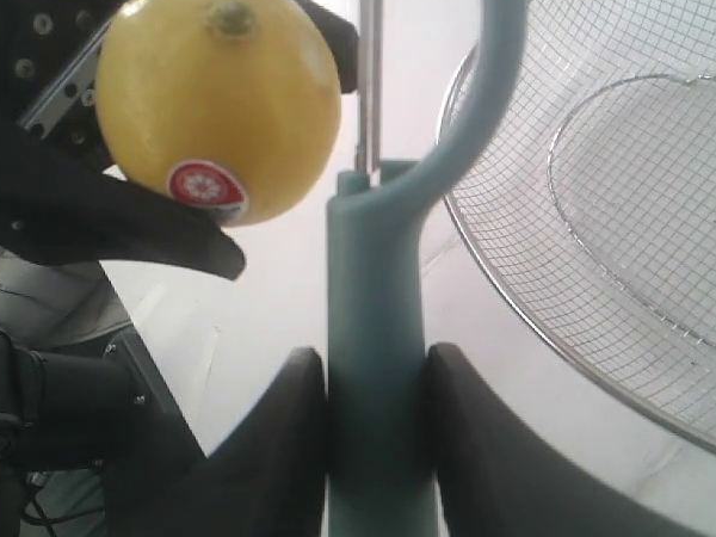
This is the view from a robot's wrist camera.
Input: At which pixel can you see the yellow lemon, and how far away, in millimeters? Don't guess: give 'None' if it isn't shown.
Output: column 218, row 97, 114mm
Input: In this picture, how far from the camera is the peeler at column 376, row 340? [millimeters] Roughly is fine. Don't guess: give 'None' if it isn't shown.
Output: ~103mm
